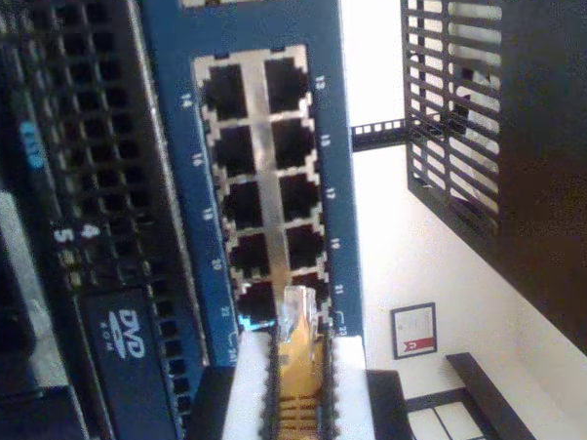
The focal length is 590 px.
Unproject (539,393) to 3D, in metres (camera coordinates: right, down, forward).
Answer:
(1.985, 1.400, 4.787)

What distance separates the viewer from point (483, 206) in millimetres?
453

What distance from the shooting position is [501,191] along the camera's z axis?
416mm

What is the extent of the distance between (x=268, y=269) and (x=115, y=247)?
41 mm

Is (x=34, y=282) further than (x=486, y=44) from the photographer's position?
No

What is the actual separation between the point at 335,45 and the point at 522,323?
539.4 cm

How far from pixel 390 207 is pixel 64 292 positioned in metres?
4.409

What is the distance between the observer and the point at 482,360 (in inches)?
212.06

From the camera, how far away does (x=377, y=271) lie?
15.596 feet

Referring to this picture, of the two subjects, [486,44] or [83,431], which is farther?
[486,44]

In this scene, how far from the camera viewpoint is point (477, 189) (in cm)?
45.9

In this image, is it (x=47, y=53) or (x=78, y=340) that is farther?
(x=78, y=340)

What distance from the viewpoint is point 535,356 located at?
4.854 meters

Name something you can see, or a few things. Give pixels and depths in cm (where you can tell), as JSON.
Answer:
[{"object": "blue switch", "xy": [264, 173], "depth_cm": 14.8}, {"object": "cable", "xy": [300, 372]}, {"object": "clear plug", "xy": [297, 309]}]

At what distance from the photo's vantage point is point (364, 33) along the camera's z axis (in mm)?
2751

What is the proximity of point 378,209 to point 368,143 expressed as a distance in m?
3.530

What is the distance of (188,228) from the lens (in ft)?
0.490

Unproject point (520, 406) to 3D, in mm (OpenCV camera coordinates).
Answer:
(1789, 1470, 4689)
